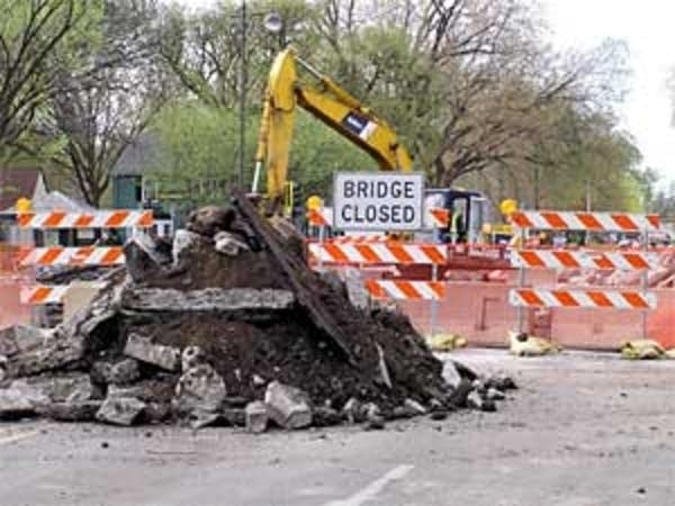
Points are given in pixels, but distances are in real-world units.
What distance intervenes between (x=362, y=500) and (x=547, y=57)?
2016 inches

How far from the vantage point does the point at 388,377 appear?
43.4ft

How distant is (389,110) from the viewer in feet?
187

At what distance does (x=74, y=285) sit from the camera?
67.2 ft

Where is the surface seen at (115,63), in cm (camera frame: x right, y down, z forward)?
(-731, -624, 4816)

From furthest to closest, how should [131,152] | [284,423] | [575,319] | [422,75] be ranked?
[131,152]
[422,75]
[575,319]
[284,423]

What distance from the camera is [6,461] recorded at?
1040 cm

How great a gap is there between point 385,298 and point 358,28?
39868mm

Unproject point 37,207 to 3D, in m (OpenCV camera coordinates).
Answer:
(-10.68, -1.62, 52.12)

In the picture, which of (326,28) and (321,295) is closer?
(321,295)

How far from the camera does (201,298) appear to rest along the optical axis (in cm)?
1345

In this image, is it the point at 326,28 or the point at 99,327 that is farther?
the point at 326,28

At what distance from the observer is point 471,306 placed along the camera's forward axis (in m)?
20.4

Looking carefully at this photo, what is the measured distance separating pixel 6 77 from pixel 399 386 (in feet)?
106

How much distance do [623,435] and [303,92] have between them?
1352 cm

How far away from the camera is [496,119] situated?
5806 centimetres

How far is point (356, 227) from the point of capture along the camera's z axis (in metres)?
18.8

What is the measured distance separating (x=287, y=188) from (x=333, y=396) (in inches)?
525

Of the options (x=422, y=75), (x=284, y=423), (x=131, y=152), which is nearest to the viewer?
(x=284, y=423)

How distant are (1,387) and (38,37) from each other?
105 feet

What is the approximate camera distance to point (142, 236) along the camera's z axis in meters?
14.6

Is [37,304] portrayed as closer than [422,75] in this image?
Yes

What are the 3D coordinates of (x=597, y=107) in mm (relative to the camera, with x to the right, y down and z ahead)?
(10732, -6003, 60312)
